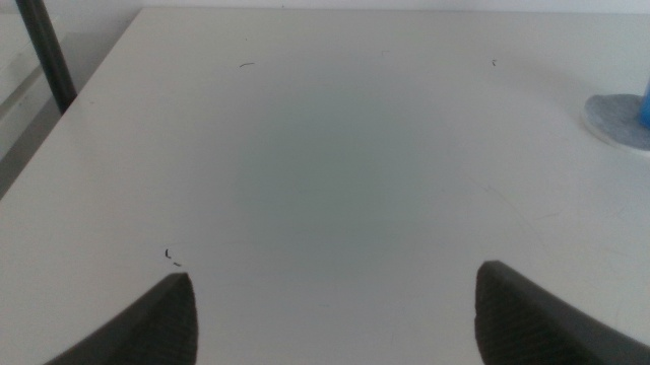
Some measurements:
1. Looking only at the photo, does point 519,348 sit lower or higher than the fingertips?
In the photo, point 519,348 appears lower than the fingertips.
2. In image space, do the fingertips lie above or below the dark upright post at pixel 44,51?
The fingertips appear below the dark upright post at pixel 44,51 in the image.
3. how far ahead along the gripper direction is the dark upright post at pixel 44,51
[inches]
Around 11.2 inches to go.
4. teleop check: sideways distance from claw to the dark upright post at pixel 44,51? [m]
Just about 0.228 metres to the left.
